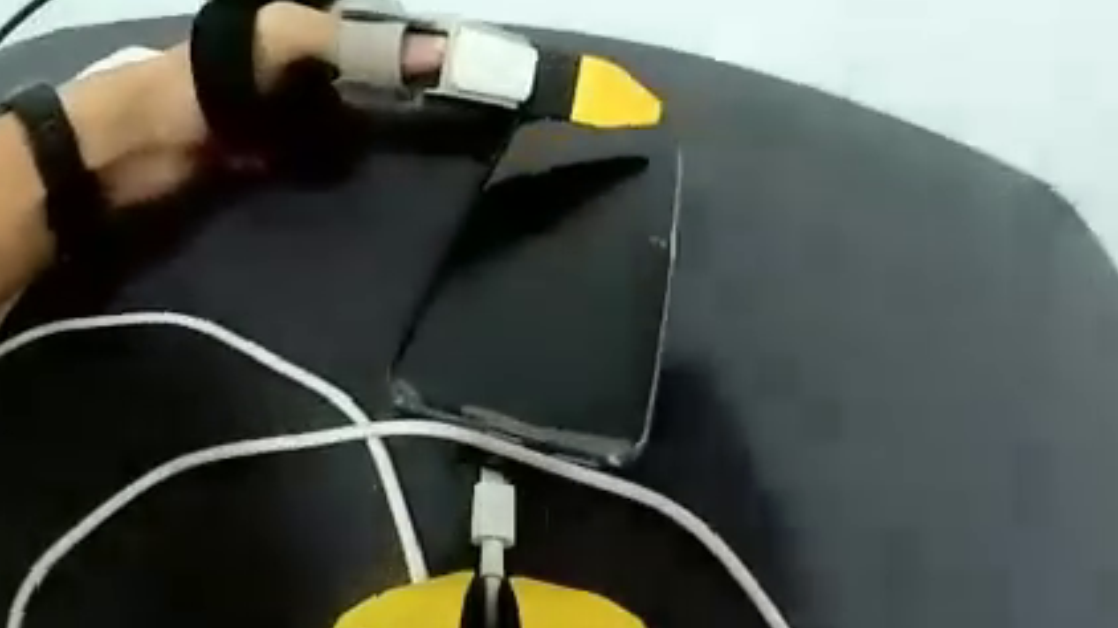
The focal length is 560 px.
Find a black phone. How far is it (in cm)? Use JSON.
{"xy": [544, 295], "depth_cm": 17.9}
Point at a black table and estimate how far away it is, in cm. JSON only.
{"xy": [931, 396], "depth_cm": 16.2}
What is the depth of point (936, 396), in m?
0.162
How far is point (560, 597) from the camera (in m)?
0.094
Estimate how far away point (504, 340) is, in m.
0.166
